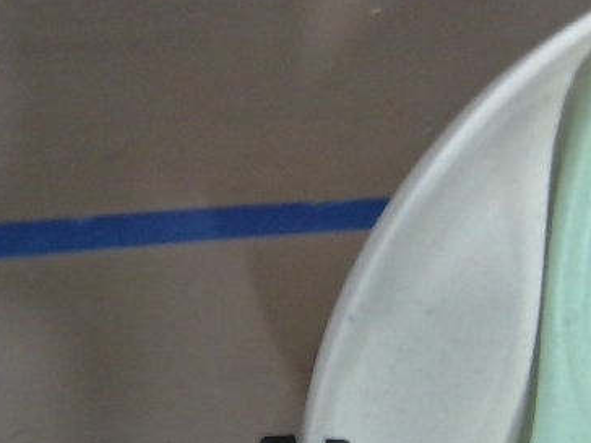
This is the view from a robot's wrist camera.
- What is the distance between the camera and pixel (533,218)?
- 6.9 inches
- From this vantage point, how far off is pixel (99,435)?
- 8.8 inches
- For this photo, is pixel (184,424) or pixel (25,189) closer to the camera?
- pixel (25,189)
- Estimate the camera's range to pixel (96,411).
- 8.8 inches
